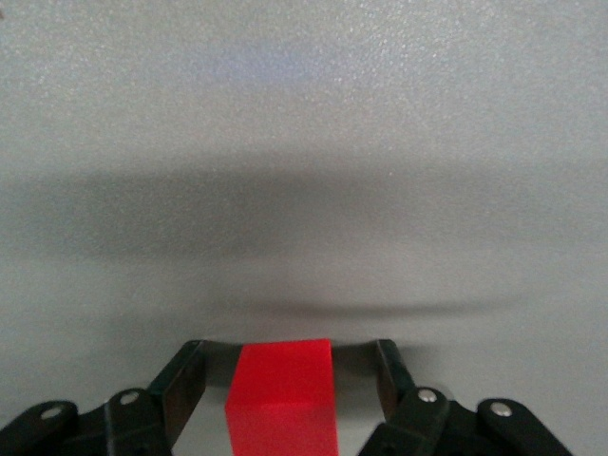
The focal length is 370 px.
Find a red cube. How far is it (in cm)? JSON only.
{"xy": [281, 398], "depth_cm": 11.8}
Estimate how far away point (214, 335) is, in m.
0.142
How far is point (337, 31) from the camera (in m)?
0.115
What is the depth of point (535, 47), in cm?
11.7
